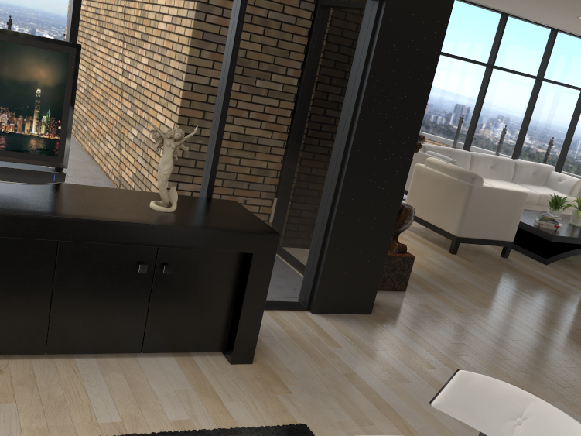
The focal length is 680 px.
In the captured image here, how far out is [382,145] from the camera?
441 centimetres

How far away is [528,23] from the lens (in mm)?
9799

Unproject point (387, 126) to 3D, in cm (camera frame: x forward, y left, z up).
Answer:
(438, -62, 58)

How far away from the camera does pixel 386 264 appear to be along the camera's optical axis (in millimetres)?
5326

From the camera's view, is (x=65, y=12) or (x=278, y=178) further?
(x=278, y=178)

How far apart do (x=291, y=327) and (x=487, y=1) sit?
6.25 meters

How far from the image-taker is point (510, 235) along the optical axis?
7.40 m

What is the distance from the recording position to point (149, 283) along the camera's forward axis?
3.33 m

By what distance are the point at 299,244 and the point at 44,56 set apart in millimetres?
2027

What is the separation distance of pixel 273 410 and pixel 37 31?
2184 millimetres

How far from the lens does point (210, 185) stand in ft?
13.2

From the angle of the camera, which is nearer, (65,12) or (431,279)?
(65,12)

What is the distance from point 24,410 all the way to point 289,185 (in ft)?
7.02

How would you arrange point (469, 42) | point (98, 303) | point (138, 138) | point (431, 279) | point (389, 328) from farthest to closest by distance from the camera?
point (469, 42) > point (431, 279) > point (389, 328) > point (138, 138) > point (98, 303)

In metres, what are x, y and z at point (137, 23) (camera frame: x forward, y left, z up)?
(3.64, 0.80, 1.01)

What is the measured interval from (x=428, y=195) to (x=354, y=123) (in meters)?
3.44

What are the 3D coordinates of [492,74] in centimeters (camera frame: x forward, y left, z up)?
(980, -285, 201)

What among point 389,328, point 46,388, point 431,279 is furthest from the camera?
point 431,279

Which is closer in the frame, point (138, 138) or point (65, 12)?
point (65, 12)

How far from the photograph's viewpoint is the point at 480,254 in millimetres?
7407

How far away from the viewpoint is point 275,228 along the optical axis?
4365mm

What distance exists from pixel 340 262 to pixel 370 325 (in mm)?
483

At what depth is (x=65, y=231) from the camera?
2.99 meters
